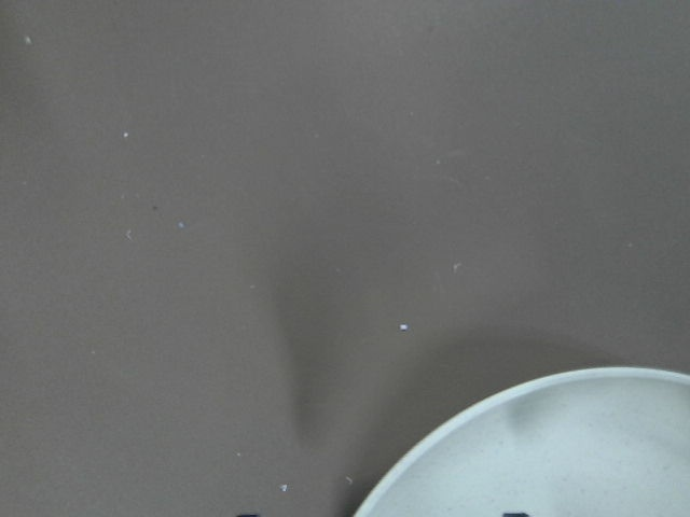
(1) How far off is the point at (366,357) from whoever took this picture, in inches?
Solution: 7.0 in from the camera.
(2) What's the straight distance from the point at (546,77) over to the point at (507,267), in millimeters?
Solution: Best guess: 71 mm.
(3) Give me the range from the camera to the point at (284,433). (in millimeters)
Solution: I'd say 176 mm.
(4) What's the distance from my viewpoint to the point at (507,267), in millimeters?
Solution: About 182 mm.
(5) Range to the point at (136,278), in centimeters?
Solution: Maybe 17.2 cm.
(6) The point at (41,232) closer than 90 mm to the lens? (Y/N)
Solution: N.
